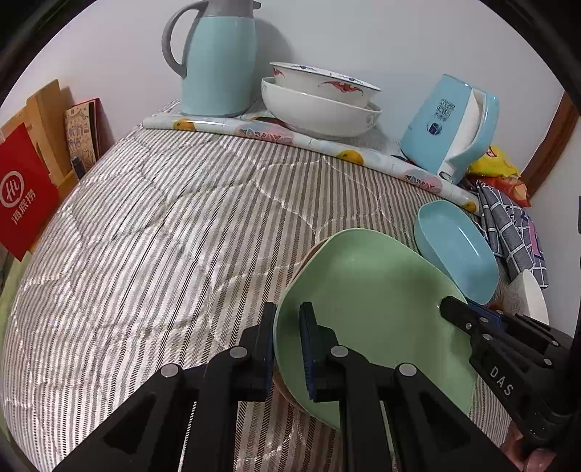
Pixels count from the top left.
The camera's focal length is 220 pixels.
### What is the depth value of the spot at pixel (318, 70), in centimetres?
31.8 centimetres or so.

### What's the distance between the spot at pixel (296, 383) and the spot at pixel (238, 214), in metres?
Straight line: 0.158 metres.

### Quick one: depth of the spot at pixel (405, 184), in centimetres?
29.8 centimetres from the camera.

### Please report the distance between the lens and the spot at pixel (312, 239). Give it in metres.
About 0.207 metres from the camera.

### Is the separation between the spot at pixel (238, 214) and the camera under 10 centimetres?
No

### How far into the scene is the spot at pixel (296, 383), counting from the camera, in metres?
About 0.101 metres from the camera.

